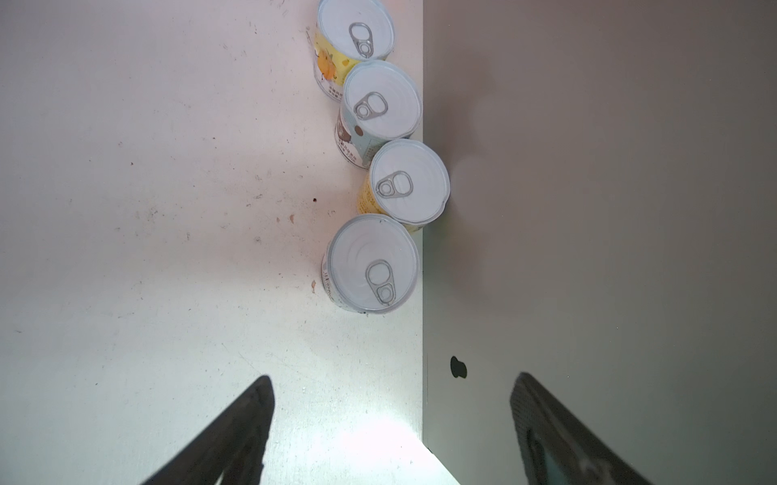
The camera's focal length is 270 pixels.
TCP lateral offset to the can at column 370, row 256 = left: 1.4 cm
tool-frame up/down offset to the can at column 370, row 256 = down: 2.1 cm
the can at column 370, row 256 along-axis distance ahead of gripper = 12.4 cm
